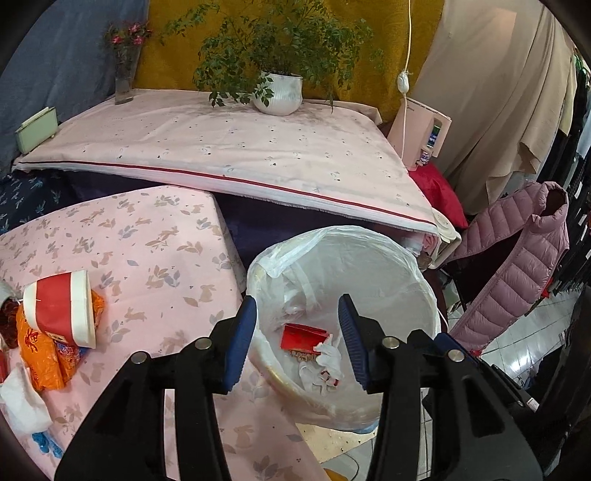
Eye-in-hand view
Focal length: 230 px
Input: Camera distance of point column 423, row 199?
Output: 426 mm
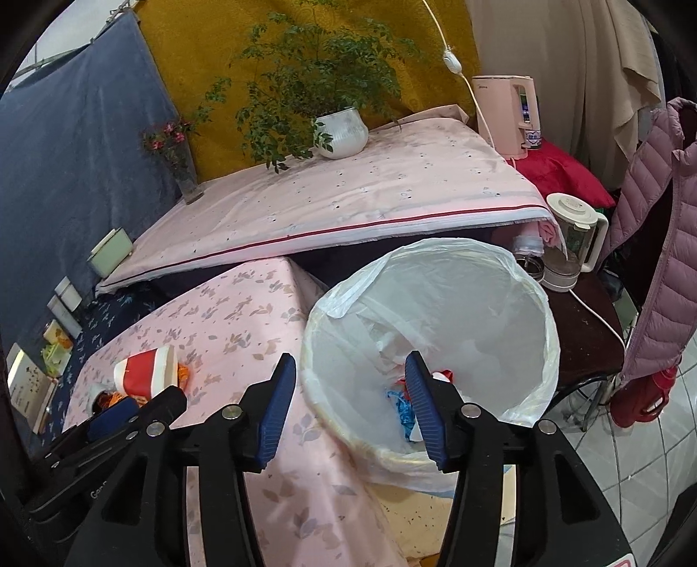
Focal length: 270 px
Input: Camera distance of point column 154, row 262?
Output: 555 mm
